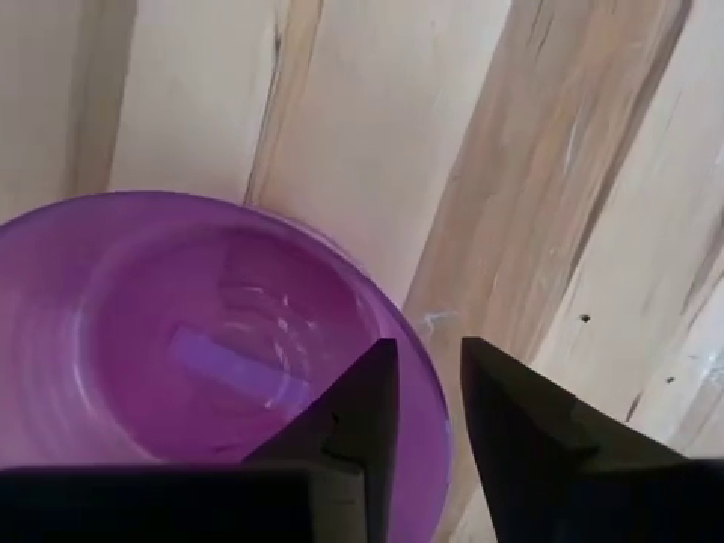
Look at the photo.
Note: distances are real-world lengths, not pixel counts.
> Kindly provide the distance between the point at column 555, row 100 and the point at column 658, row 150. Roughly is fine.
approximately 3 cm
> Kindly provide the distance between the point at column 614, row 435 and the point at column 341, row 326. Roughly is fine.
approximately 9 cm
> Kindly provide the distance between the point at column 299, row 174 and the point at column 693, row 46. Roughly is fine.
approximately 11 cm
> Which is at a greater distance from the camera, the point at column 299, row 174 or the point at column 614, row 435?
the point at column 299, row 174
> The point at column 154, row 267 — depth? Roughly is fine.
approximately 14 cm
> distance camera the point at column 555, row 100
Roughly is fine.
approximately 13 cm
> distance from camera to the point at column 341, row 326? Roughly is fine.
approximately 15 cm
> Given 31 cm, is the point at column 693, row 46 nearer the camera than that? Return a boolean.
true
